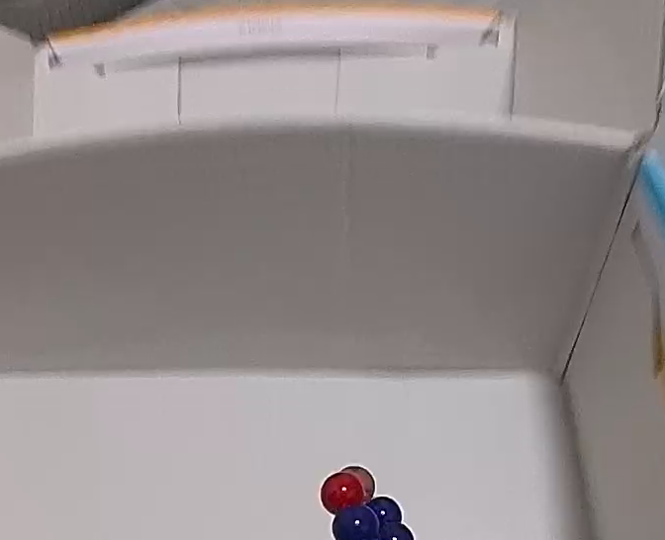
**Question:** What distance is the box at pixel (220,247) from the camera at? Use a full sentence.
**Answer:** The box at pixel (220,247) appears at a camera distance of 8.6 in.

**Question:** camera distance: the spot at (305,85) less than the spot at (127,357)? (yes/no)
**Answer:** No

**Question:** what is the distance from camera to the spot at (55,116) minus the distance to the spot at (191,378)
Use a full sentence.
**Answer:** The depth gap between the spot at (191,378) and the farther spot at (55,116) is 6.0 in.

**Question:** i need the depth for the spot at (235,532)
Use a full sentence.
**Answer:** Relative to the camera, the spot at (235,532) sits at a depth of 8.2 in.

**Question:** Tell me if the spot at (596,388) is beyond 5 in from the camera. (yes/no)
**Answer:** Yes

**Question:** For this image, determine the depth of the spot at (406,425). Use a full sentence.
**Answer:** The spot at (406,425) has a depth from the camera of 9.4 in.

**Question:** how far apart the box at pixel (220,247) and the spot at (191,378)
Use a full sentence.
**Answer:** A string stretched from the box at pixel (220,247) to the spot at (191,378) would measure 3.0 in.

